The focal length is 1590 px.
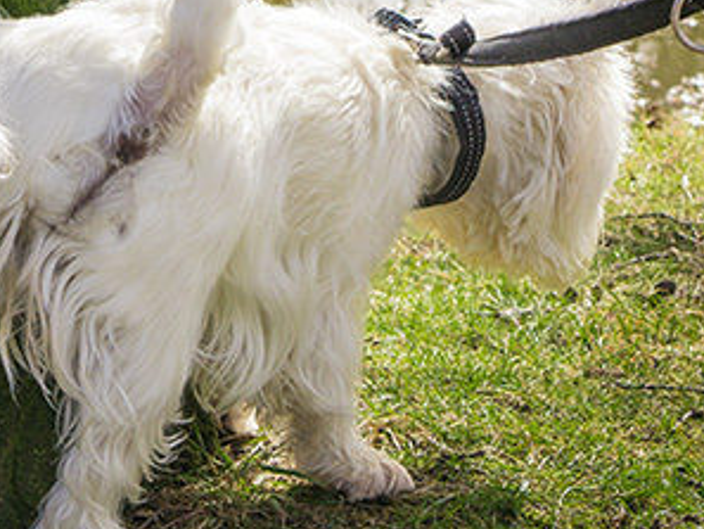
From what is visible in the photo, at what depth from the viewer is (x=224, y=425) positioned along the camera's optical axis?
347cm

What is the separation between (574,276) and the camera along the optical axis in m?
3.68

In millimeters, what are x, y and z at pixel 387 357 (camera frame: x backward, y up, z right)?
(-3948, -225, 82)

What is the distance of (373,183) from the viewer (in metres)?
2.99

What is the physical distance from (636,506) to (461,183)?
73 centimetres

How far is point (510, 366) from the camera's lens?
12.8 feet

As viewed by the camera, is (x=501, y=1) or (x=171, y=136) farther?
(x=501, y=1)

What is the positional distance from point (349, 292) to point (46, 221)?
27.6 inches

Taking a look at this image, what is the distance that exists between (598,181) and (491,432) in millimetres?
597

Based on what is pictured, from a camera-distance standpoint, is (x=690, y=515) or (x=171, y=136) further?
(x=690, y=515)

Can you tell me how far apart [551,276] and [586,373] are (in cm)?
38

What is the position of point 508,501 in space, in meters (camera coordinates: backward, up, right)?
(-3.28, -0.47, 0.31)

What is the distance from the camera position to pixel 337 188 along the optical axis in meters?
2.91

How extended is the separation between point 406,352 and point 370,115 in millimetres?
1145

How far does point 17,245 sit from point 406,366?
146 centimetres

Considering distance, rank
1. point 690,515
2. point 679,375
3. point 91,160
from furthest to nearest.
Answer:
point 679,375
point 690,515
point 91,160

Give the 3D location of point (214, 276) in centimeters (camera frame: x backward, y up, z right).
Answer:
(-270, -2, -23)

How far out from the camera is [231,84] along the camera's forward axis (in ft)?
8.97

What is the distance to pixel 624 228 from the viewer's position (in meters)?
4.89

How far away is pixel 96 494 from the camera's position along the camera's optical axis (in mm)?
2763

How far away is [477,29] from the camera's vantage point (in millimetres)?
3378

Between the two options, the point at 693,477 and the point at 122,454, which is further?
the point at 693,477

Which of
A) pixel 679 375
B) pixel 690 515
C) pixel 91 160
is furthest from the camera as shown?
pixel 679 375
